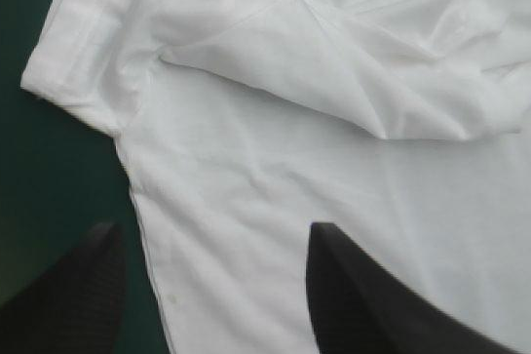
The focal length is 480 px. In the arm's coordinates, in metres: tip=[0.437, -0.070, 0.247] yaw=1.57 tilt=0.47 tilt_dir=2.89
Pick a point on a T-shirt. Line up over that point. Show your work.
T-shirt: at (268, 109)
Going straight down, the gripper lands at: (182, 210)
Gap right in the image ≈ 0.055 m
Gap up in the image ≈ 0.061 m
Image right, in the arm's axes = (cos(yaw), sin(yaw)) = (cos(1.57), sin(1.57)) = (0.001, 1.000)
Image up, in the arm's axes = (-sin(yaw), cos(yaw)) = (-1.000, 0.001)
Move = gap right × image right + gap up × image up = 0.055 × (0.001, 1.000) + 0.061 × (-1.000, 0.001) = (-0.061, 0.055) m
Goal = tip + move = (0.437, -0.070) + (-0.061, 0.055) = (0.376, -0.015) m
Distance to move = √((-0.061)² + 0.055²) = 0.082 m
Already lined up (within 0.02 m)? 0.082 ≥ 0.02, so no
